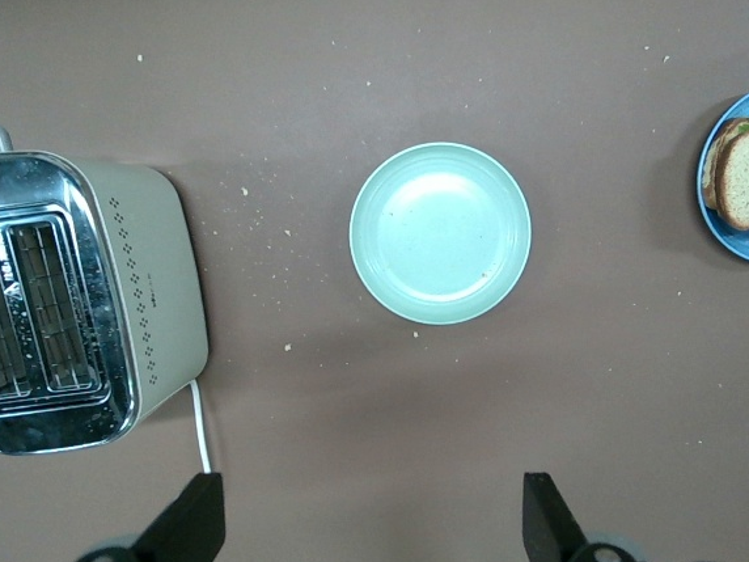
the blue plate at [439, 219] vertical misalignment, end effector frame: up 10.6 cm
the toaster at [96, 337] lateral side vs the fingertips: left
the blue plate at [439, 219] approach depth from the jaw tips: 41.5 cm
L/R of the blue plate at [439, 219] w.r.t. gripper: right
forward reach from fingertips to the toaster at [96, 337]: 24.4 cm
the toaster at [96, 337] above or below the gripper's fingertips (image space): above
